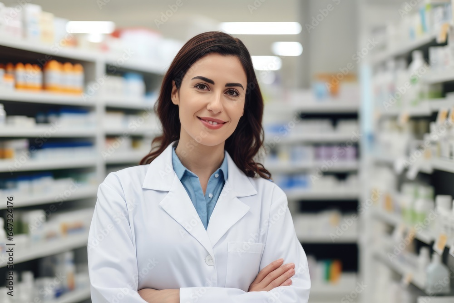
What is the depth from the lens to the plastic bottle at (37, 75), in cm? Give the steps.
Edge pixels: (36, 64), (36, 90)
Actual size across the line of sight ≈ 20.6 cm
Size in pixels = 90 − 64 = 26 px
Focal length ≈ 410 px
Distance from the camera = focal length × actual size / size in pixels = 410 × 20.6 / 26 = 324.8 cm
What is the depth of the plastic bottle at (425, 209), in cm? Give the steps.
Edge pixels: (428, 186), (419, 226)
Actual size across the line of sight ≈ 30.0 cm
Size in pixels = √((428 − 419)² + (226 − 186)²) = 41 px
Distance from the camera = focal length × actual size / size in pixels = 410 × 30.0 / 41 = 300.0 cm
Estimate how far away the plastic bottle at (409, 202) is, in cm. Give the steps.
Edge pixels: (410, 182), (405, 220)
Actual size across the line of sight ≈ 30.3 cm
Size in pixels = √((410 − 405)² + (220 − 182)²) = 38 px
Distance from the camera = focal length × actual size / size in pixels = 410 × 30.3 / 38 = 326.9 cm
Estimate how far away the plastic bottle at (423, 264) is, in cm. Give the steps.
Edge pixels: (428, 247), (419, 281)
Actual size across the line of sight ≈ 25.0 cm
Size in pixels = √((428 − 419)² + (281 − 247)²) = 35 px
Distance from the camera = focal length × actual size / size in pixels = 410 × 25.0 / 35 = 292.9 cm
